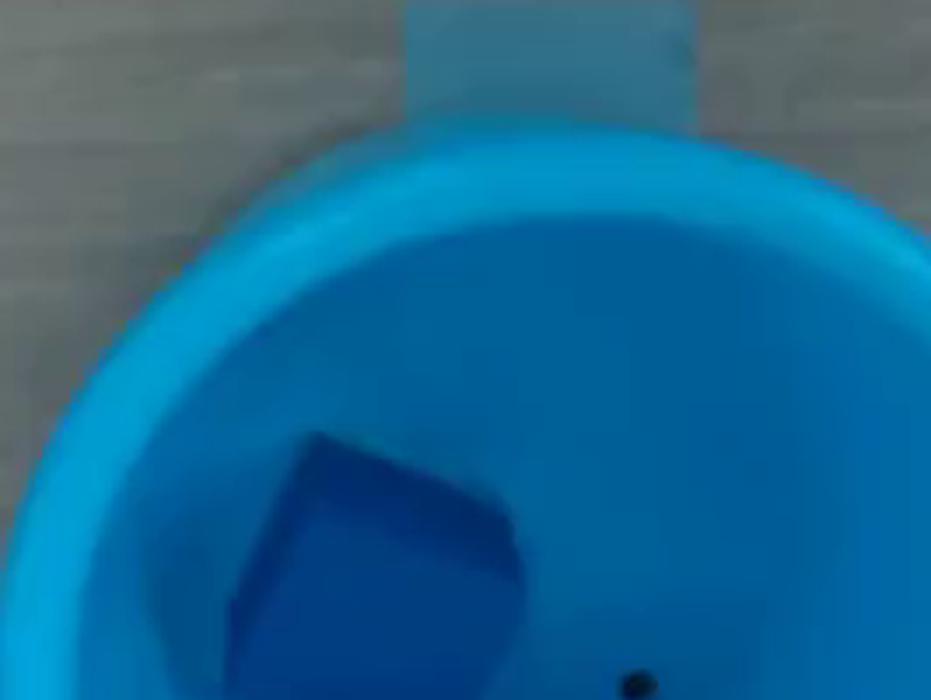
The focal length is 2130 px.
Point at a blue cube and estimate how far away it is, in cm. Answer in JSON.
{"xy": [372, 607], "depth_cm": 22.7}
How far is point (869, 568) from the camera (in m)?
0.232
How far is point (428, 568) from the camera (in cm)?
22.6
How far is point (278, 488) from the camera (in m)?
0.251
